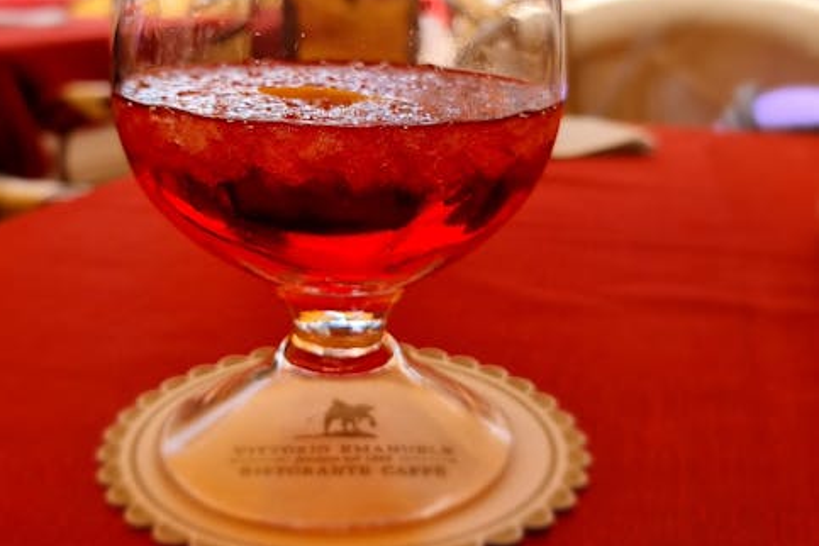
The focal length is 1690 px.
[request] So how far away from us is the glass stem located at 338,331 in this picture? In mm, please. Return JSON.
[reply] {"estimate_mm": 322}
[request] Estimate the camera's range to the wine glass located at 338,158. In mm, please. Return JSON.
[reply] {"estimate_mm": 288}
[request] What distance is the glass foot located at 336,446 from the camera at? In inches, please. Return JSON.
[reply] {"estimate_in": 11.8}
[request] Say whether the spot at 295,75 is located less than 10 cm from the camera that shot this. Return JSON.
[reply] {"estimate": false}
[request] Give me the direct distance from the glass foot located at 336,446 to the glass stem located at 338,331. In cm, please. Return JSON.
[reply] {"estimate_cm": 2.9}
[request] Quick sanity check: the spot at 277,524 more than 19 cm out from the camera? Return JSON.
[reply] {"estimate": true}
